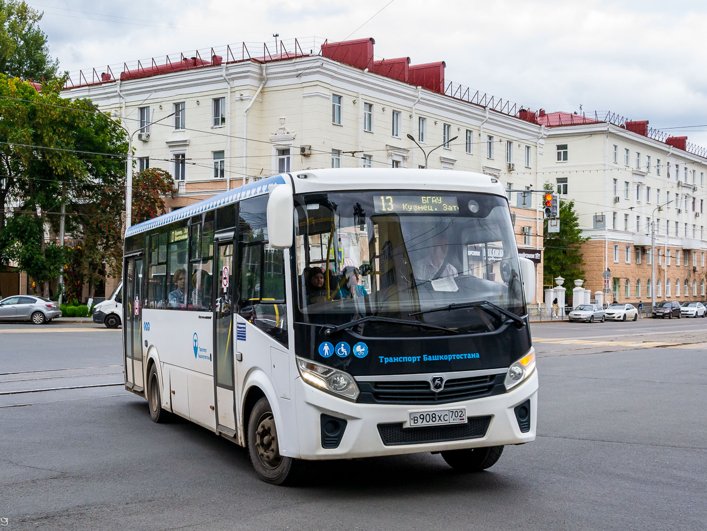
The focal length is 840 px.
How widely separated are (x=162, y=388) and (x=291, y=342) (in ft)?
14.0

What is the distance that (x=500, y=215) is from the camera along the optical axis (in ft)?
23.6

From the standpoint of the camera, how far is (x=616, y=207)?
70.5 metres

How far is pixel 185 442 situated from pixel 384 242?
391cm

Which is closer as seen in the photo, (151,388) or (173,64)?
(151,388)

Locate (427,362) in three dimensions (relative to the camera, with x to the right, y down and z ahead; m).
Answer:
(0.57, 0.74, 6.42)

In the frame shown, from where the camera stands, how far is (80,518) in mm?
5931

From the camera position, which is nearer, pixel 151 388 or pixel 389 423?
pixel 389 423

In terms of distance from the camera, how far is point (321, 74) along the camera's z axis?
41.1 m

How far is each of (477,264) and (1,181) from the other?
4042cm

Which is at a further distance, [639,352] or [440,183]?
[639,352]

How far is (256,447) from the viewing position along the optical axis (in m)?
7.18

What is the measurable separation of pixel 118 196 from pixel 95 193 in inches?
56.0

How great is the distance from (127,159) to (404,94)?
51.1ft

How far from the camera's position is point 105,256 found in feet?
140

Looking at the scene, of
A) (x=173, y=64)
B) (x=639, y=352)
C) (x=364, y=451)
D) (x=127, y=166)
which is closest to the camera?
(x=364, y=451)

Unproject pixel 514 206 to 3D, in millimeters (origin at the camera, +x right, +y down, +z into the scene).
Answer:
(10728, -3934, 56111)

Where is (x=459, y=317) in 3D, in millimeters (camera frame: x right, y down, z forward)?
(830, 411, 6631)

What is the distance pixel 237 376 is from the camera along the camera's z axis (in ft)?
24.7

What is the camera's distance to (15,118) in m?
38.9

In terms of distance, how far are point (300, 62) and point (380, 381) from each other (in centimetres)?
3629

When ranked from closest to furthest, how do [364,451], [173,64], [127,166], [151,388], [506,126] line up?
[364,451], [151,388], [127,166], [173,64], [506,126]

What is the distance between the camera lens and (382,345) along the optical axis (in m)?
6.34
